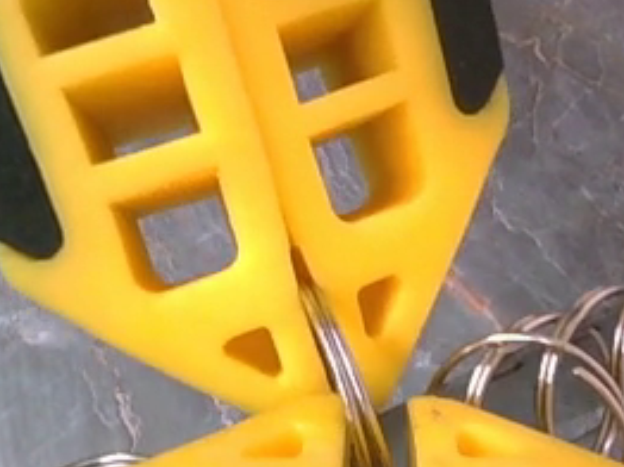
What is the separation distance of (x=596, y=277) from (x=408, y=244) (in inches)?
8.79

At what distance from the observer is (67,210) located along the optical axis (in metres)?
0.087

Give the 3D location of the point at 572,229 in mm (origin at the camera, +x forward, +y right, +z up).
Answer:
(312, 88, 1)

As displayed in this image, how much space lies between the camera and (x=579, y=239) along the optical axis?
1.019 ft

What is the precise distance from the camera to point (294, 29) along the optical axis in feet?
0.295

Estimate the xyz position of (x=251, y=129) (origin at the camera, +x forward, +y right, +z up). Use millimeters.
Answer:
(89, -6, 10)

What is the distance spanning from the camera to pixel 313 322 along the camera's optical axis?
0.096 metres

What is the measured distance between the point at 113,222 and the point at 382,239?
2.7 cm

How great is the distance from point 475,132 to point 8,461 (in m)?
0.235

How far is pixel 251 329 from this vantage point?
99 mm

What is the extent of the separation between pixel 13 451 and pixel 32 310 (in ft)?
0.143

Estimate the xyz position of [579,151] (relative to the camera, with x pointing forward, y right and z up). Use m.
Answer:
(0.325, 0.095, 0.029)

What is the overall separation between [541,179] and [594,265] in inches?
1.39

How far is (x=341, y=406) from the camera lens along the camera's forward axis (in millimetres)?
91

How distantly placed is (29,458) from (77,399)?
21 mm

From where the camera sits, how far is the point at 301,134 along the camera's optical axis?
0.300 ft

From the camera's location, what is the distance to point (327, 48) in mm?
100

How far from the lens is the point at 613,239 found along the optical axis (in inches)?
12.19
